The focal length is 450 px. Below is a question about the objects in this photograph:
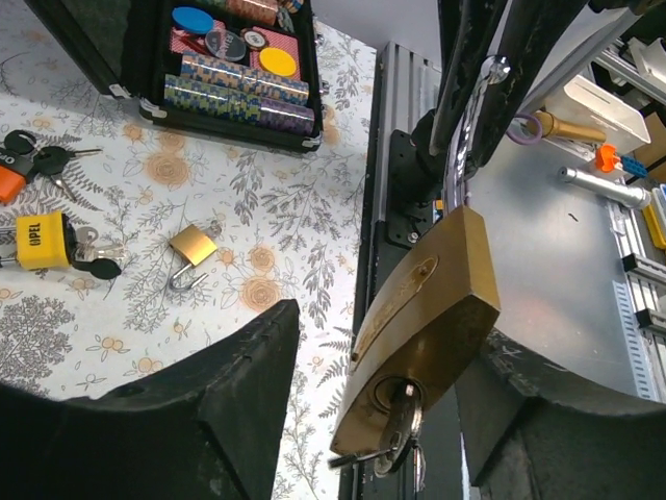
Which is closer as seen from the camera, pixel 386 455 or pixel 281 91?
pixel 386 455

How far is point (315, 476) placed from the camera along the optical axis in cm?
42.4

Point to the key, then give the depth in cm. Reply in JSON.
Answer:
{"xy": [399, 418], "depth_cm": 11.3}

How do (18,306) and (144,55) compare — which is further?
(144,55)

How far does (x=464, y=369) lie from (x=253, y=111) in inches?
19.17

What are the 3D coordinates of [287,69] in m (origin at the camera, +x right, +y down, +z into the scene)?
(-0.059, -0.243, 0.612)

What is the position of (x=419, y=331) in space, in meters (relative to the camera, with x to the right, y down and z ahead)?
(0.020, 0.019, 0.100)

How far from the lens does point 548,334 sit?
24.56 inches

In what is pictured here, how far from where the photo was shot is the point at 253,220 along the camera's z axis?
523mm

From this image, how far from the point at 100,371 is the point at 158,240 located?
0.136 m

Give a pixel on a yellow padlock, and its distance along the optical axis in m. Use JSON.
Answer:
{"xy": [41, 243], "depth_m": 0.401}

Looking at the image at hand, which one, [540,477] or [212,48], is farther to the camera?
[212,48]

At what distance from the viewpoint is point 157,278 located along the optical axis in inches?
17.84

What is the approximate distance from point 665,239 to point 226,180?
2787 millimetres

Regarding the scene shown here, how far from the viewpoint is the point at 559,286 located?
679 mm

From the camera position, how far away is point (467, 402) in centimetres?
11.6

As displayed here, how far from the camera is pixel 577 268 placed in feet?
2.362

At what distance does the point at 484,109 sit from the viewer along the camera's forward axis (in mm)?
128

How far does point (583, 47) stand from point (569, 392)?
2.668ft

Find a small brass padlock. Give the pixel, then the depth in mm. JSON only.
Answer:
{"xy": [191, 249], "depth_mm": 467}
